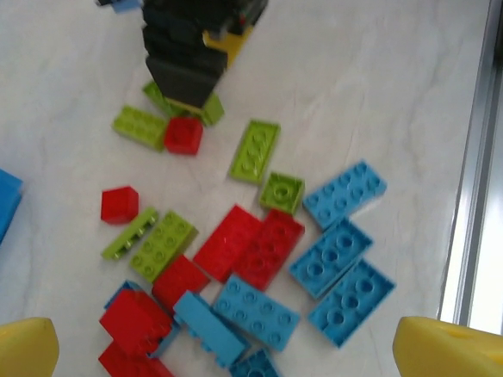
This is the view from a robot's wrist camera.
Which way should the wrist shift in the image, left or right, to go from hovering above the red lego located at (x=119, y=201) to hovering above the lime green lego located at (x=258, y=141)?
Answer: right
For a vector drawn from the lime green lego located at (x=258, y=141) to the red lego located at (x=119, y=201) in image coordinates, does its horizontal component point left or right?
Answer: left
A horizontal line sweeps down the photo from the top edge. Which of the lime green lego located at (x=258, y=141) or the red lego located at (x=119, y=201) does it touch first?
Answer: the lime green lego
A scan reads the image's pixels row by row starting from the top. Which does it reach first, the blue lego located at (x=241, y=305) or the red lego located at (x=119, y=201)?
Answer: the red lego
